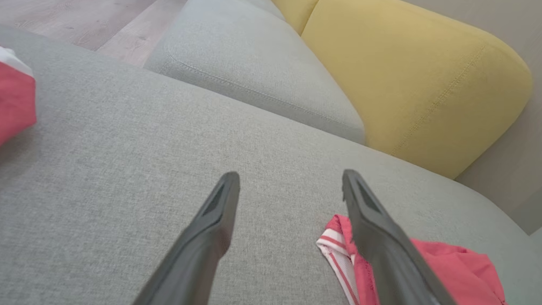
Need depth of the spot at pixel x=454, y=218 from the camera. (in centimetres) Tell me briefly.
It's about 37.6 cm away.
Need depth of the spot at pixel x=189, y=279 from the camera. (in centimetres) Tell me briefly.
It's about 6.4 cm away.
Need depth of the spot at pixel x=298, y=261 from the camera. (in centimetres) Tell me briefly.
It's about 20.6 cm away.
